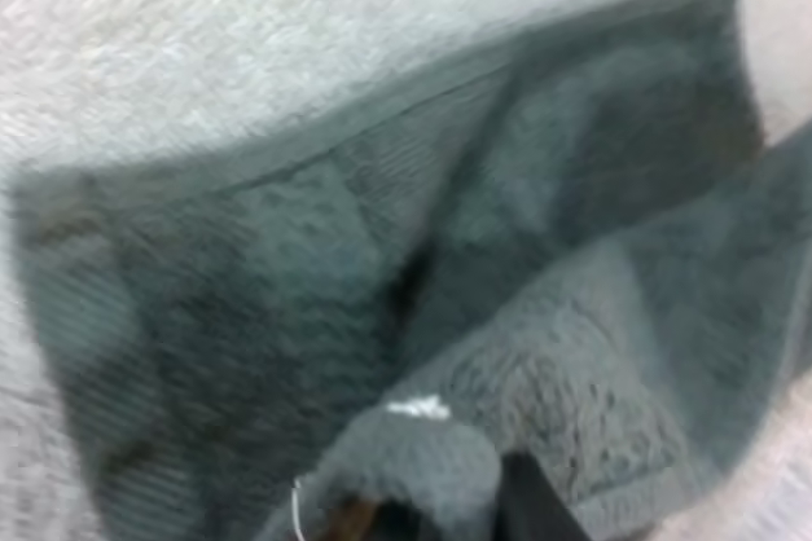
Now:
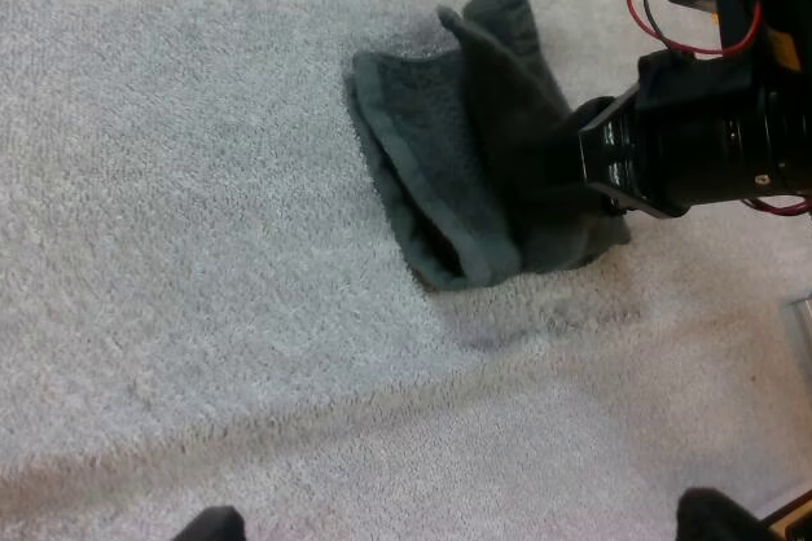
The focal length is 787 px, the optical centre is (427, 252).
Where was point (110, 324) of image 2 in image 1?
out of view
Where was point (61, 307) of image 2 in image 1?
out of view
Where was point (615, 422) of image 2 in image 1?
out of view
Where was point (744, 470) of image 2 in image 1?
out of view
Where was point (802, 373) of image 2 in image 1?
out of view
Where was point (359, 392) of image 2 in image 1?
out of view
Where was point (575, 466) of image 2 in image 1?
out of view
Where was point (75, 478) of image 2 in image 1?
out of view
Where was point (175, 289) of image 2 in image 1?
out of view
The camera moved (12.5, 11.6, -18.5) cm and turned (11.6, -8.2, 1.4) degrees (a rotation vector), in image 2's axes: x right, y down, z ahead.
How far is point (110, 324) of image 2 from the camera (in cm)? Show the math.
Same point in image 1: out of view, so can't triangulate
Estimated depth ≈ 29.8 cm
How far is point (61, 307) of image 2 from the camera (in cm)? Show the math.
Same point in image 1: out of view, so can't triangulate
Estimated depth ≈ 28.9 cm
